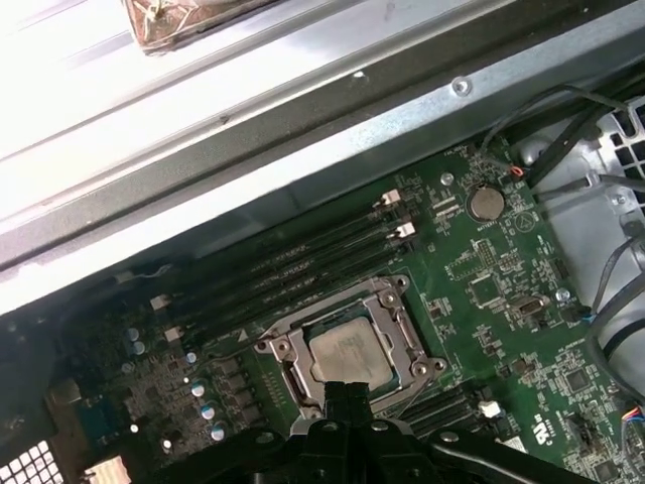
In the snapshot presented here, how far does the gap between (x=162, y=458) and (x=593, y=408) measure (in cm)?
26.7

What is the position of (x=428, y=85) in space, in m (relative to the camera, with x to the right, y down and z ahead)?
(0.027, -0.040, 0.098)

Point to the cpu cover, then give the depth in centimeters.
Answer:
(398, 324), 23.9 centimeters

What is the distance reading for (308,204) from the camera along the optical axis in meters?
0.230

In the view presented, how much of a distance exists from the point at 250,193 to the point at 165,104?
0.697 ft

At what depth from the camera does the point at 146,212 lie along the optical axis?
98mm

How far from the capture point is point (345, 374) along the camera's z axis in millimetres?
238

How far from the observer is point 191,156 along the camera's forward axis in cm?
9.7

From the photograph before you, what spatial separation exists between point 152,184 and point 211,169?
1.5cm

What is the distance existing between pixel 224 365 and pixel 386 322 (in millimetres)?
100

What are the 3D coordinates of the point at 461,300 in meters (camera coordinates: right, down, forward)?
(0.087, 0.033, 0.245)

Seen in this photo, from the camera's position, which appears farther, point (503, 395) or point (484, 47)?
point (503, 395)

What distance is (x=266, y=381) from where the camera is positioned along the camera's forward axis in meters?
0.245

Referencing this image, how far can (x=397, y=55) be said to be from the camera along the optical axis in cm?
9.7

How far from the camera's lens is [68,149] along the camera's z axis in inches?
10.69

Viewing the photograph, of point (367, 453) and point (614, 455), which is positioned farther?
point (614, 455)

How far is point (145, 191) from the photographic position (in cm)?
9.6

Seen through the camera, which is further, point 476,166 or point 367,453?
point 476,166
